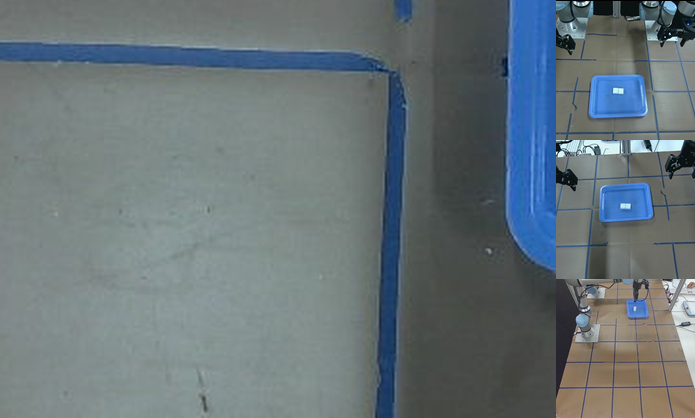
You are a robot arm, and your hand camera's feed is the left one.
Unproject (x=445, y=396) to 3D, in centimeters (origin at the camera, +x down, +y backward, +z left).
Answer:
(10.6, -50.7, -9.5)

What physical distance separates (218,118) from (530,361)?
222 mm

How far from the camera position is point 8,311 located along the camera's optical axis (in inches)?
20.66

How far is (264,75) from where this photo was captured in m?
0.489

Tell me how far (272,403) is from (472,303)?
127 mm

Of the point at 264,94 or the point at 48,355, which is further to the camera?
the point at 48,355

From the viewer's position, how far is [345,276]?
0.501m

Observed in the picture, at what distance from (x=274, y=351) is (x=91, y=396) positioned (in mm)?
108

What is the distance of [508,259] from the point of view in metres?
0.491

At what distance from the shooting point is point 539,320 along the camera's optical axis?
1.624 feet

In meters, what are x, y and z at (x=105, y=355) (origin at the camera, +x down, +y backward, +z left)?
(0.083, -0.523, 0.098)

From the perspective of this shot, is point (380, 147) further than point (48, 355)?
No

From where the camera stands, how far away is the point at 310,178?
0.495 m

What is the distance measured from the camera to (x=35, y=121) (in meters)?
0.506

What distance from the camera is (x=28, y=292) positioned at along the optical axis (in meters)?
0.522

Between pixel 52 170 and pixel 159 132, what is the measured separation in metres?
0.063

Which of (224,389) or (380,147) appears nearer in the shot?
(380,147)

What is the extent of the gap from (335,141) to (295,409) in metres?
0.155

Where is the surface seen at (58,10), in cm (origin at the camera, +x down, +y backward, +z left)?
(-10.9, -49.5, 11.9)

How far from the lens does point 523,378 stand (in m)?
0.501

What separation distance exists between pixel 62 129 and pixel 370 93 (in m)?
0.172
